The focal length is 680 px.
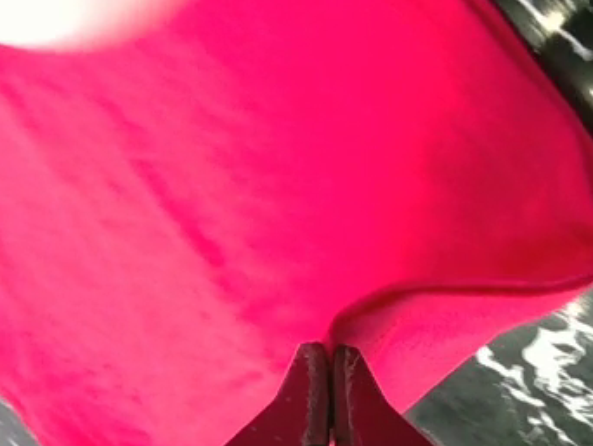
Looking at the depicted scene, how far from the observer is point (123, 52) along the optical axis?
23.9 cm

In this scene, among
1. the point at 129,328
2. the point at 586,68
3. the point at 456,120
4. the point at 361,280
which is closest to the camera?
the point at 586,68

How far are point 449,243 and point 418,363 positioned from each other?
0.141ft

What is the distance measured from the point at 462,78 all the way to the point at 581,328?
85 mm

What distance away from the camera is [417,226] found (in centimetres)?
20.9

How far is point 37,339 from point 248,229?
0.285m

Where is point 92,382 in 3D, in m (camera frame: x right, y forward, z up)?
(-0.141, 0.475, -0.111)

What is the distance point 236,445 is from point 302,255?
0.543 ft

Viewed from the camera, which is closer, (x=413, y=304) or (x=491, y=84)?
(x=491, y=84)

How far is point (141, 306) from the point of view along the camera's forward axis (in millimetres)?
355

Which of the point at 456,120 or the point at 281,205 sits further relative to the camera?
the point at 281,205

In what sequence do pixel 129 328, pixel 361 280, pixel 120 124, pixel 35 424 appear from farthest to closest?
pixel 35 424 → pixel 129 328 → pixel 120 124 → pixel 361 280

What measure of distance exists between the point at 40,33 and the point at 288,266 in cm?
12.2

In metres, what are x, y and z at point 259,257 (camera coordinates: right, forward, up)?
(-0.014, 0.268, -0.014)

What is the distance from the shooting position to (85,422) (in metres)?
0.545

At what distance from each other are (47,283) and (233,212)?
19.6cm

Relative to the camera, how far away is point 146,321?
1.194 feet

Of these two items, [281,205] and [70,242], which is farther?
[70,242]

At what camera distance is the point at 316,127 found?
0.686 ft

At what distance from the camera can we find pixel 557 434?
0.231m

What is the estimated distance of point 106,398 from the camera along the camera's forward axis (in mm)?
481

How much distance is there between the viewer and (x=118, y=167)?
0.941 feet

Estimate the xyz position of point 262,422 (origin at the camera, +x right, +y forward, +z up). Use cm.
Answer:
(-0.5, 9.6, -2.8)
